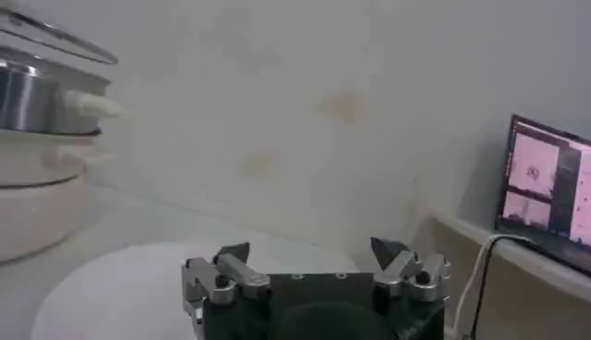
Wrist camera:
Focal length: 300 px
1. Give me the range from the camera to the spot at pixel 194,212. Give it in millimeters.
~656 millimeters
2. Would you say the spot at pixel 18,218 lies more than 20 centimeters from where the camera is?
yes
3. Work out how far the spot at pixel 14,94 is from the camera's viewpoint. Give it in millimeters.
~283 millimeters
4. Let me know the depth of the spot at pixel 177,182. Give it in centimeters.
~65.9 centimeters
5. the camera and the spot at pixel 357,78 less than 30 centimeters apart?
no
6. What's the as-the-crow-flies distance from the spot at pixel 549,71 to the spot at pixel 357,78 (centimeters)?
~44.9 centimeters
